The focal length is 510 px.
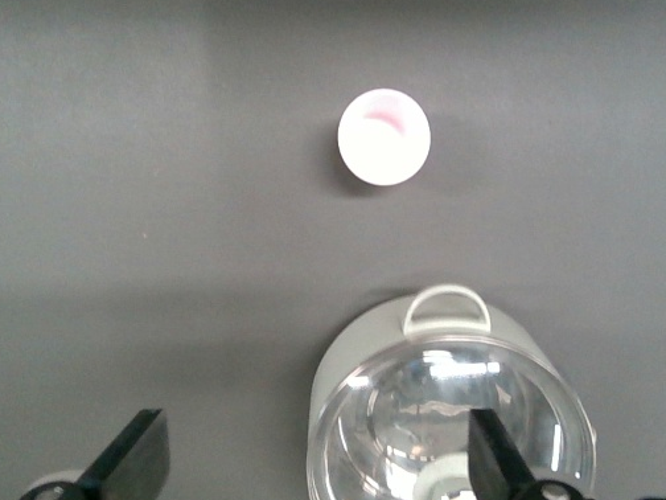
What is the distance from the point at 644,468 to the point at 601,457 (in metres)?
0.051

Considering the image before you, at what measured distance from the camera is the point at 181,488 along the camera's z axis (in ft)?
1.912

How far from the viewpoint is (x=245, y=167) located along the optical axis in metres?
0.516

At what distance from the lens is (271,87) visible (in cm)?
50.2

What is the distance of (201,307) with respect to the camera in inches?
21.39

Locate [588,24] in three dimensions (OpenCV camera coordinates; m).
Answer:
(0.247, -0.218, 0.485)

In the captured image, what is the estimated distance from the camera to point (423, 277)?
1.749ft

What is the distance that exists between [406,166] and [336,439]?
0.252 metres

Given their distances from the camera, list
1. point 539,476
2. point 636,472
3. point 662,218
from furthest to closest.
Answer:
1. point 636,472
2. point 662,218
3. point 539,476

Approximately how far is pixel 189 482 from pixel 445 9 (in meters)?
0.571

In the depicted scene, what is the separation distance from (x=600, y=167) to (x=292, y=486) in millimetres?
478

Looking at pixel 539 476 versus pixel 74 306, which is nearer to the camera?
pixel 539 476

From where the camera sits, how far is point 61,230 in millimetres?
531

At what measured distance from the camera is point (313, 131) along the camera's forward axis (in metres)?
0.509

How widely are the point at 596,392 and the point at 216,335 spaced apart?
0.418 meters

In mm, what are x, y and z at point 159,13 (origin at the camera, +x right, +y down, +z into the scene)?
(-168, -228, 492)

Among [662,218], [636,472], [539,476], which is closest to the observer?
[539,476]

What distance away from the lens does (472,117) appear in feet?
1.652

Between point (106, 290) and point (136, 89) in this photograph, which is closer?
point (136, 89)

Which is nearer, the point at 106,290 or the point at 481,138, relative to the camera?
the point at 481,138

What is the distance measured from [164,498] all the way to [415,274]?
38.3cm

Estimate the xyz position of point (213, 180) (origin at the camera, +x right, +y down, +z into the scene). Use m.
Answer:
(-0.121, -0.070, 0.519)

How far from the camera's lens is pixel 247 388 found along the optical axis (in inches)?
22.01
